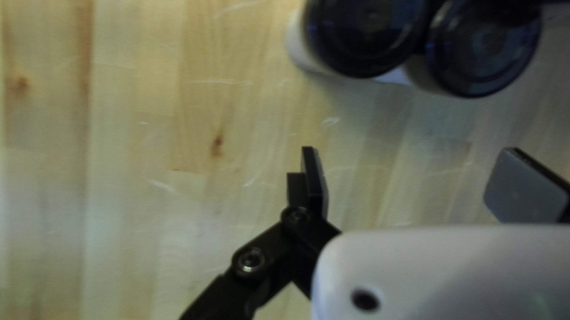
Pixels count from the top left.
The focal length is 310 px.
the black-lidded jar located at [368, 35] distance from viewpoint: 112 millimetres
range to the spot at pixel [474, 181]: 256 millimetres
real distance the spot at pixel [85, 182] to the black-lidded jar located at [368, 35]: 223 millimetres
